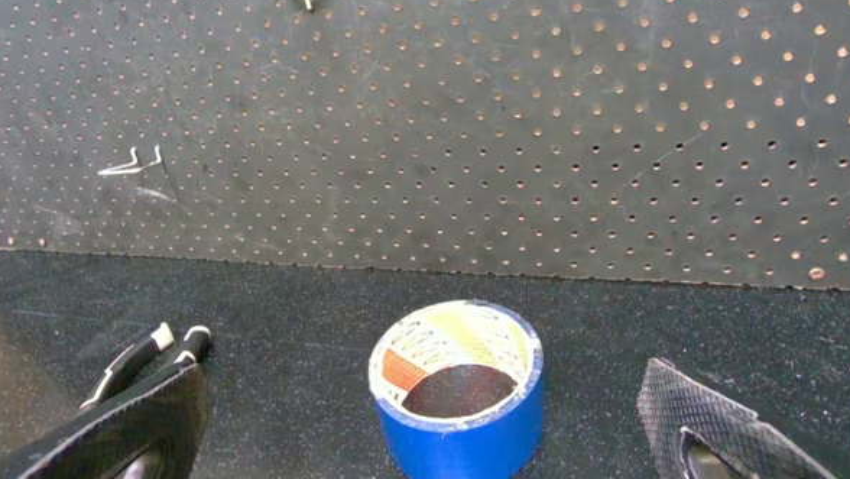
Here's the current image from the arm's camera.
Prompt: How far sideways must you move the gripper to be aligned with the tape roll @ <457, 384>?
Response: 0.4 in to the right

